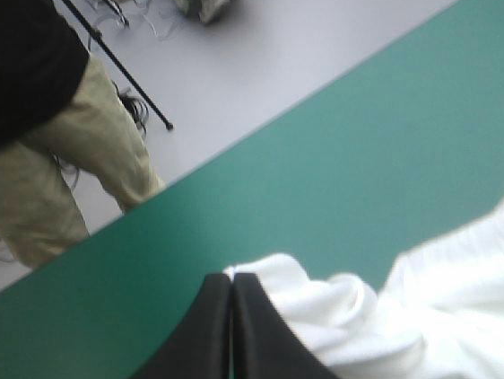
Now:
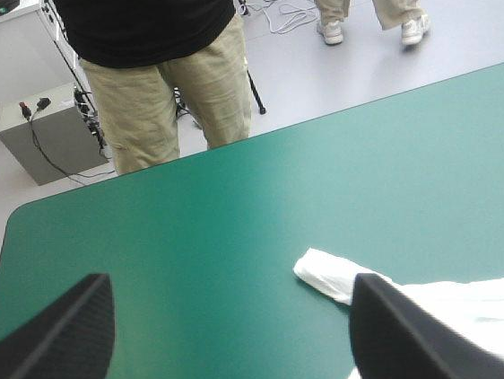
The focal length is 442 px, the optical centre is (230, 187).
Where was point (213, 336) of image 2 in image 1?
out of view
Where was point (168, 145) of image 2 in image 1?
[64, 216]
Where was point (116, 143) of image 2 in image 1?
[4, 233]
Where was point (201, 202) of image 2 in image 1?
[98, 299]
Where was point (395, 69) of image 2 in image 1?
[283, 53]
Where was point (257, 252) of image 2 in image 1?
hidden
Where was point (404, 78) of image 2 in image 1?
[295, 59]
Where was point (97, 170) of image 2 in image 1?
hidden
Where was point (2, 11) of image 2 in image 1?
out of view
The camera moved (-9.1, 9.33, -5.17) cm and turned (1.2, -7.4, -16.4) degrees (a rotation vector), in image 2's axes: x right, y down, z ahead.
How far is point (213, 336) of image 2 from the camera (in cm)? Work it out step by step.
Same point in image 1: out of view, so can't triangulate
Estimated depth ≈ 51.6 cm
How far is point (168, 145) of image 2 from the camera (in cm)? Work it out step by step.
Same point in image 1: (64, 216)
Lens distortion: small
Without the rotation = (64, 216) rotated by (-1.2, 7.4, 16.4) degrees = (123, 186)
Parallax in x = 123 - 168 = -45 px
Pixels from centre = 123 - 230 = -107 px
Depth = (focal length × move right - pixels from centre × move ahead) / parallax = (442 × (-9.1) - (-107) × (-5.17)) / (-45) = (-4022.2 - 553.19) / (-45) = -4575.39 / (-45) = 101.7 cm
